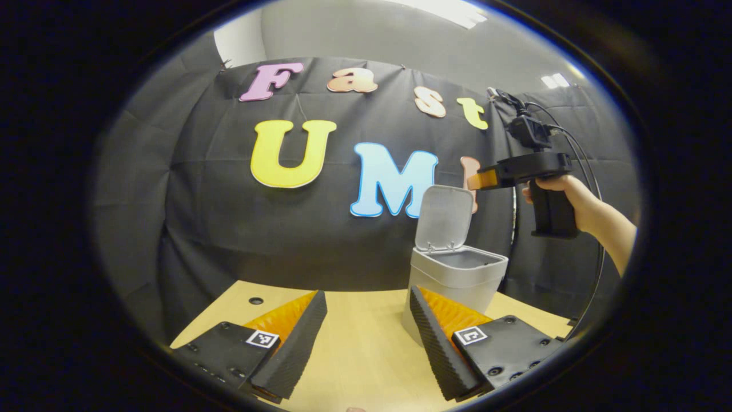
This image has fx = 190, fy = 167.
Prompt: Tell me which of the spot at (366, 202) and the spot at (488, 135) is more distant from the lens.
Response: The spot at (488, 135).

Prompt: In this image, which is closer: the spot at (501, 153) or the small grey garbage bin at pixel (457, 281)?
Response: The small grey garbage bin at pixel (457, 281).

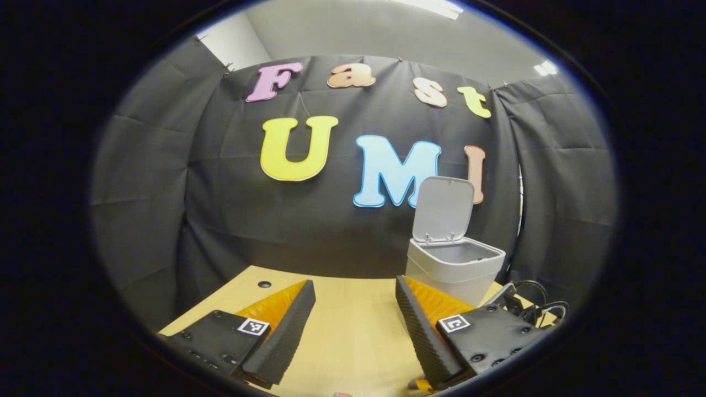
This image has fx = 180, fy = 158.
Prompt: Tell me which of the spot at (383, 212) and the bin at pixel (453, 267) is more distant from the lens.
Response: The spot at (383, 212).

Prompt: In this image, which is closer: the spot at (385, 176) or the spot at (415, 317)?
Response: The spot at (415, 317).

